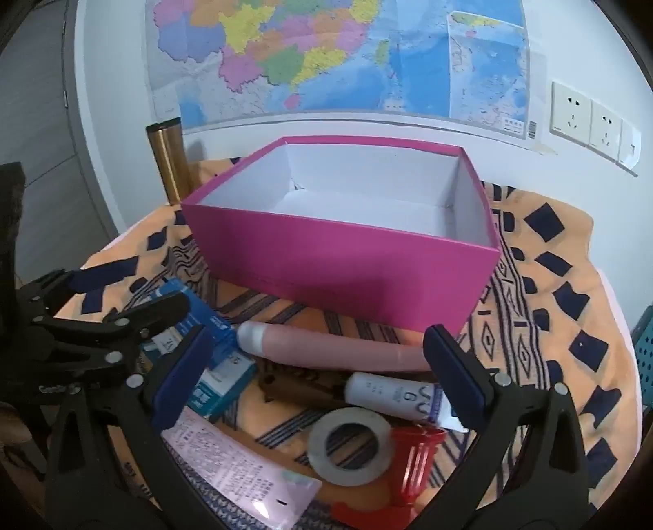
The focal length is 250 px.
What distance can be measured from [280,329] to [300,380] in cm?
4.3

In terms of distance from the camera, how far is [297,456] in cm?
13.5

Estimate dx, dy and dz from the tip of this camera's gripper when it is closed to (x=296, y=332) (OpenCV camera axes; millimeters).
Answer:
(-16, 20, 50)

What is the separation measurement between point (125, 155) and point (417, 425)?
3.963 feet

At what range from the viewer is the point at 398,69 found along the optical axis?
0.953ft

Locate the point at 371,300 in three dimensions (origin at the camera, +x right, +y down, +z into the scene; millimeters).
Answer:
(46, 38, 208)

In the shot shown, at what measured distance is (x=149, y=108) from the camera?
552 mm

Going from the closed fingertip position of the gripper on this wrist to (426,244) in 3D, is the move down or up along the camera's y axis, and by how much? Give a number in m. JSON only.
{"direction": "up", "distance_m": 0.044}

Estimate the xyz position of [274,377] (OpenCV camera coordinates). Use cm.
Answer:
(-3.3, 9.5, 17.9)

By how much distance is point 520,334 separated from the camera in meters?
0.18

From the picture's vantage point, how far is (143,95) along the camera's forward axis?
53.0 cm

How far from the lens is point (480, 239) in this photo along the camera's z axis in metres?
0.18

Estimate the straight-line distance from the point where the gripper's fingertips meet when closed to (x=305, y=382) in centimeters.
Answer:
7.5

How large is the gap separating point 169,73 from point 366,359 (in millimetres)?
760

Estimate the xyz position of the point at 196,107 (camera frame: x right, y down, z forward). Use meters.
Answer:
(-0.295, -0.366, 0.490)

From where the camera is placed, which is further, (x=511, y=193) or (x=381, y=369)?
(x=511, y=193)

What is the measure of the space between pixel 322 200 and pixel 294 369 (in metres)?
0.29

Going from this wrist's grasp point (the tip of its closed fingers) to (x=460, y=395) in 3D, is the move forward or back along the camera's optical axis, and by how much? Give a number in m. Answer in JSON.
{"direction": "back", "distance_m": 0.063}

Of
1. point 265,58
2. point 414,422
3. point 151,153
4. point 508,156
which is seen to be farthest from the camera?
point 151,153

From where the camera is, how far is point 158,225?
1.398ft

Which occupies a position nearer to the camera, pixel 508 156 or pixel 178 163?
pixel 508 156

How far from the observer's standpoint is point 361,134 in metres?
0.39

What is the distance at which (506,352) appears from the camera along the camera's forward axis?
0.17 metres

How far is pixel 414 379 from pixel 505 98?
0.39 meters

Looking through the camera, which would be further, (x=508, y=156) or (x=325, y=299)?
(x=508, y=156)

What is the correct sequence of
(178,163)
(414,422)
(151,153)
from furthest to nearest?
(151,153) → (178,163) → (414,422)

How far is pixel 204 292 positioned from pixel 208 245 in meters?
0.06
